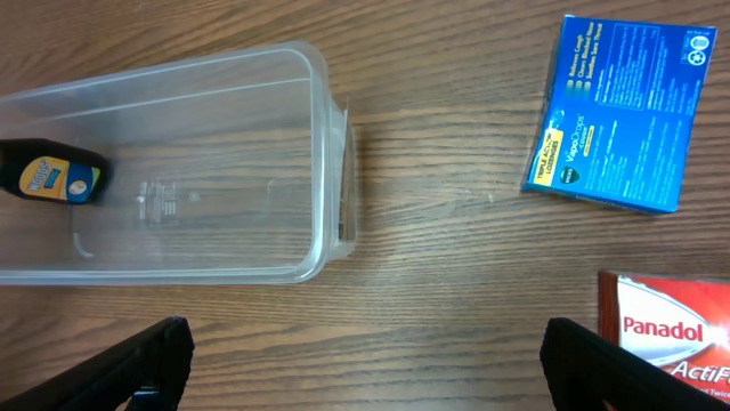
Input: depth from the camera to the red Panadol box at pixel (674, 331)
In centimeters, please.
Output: 20.1 centimeters.
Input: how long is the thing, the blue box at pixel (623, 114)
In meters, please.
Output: 0.114 meters.
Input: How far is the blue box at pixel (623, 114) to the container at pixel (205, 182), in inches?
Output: 12.5 inches.
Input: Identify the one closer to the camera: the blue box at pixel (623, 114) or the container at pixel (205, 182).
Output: The blue box.
